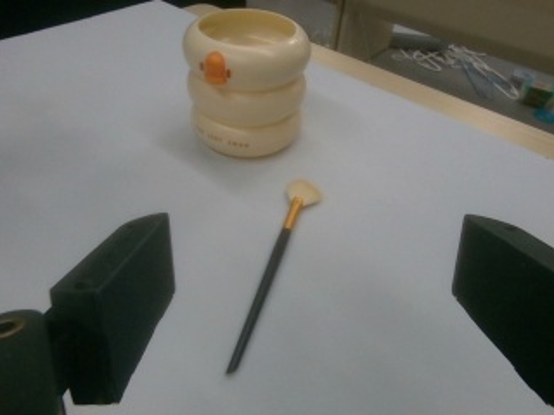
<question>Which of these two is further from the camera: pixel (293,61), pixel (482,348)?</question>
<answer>Looks like pixel (293,61).</answer>
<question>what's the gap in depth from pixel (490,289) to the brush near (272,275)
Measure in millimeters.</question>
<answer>It's 164 mm deeper.</answer>
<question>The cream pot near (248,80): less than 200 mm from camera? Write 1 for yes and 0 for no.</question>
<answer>0</answer>
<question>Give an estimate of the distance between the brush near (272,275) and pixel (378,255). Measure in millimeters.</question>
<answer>I get 80 mm.</answer>
